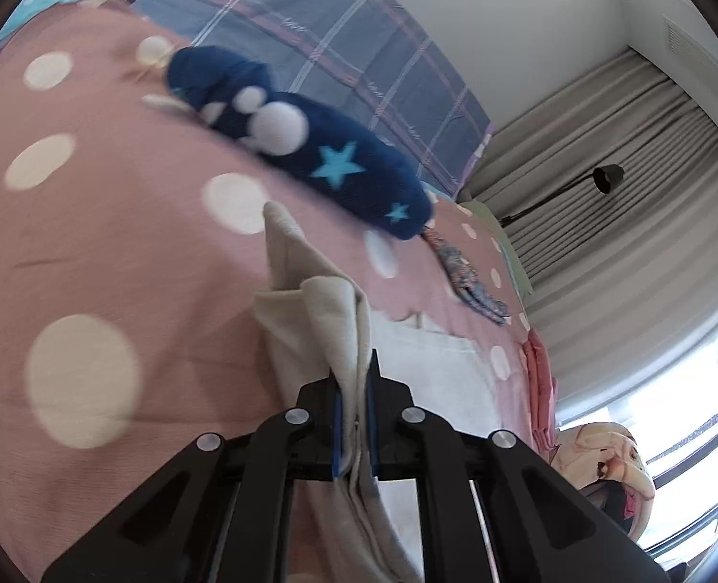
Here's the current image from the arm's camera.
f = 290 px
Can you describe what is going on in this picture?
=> A black gripper is pinching a fold of pale cream cloth above a bed with a pink, white-dotted sheet. A dark blue rolled item with stars and a blue plaid fabric lie further back. Long grey curtains hang beside a bright window on the right.
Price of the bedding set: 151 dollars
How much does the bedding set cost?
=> 151 dollars
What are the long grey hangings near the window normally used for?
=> They are curtains, used to block light and give privacy.
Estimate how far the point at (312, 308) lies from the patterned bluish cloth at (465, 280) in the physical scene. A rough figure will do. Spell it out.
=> Seventeen inches.
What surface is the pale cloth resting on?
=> It is on a bed covered with a pink sheet that has large white dots.
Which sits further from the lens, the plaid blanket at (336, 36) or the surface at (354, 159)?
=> The plaid blanket at (336, 36).
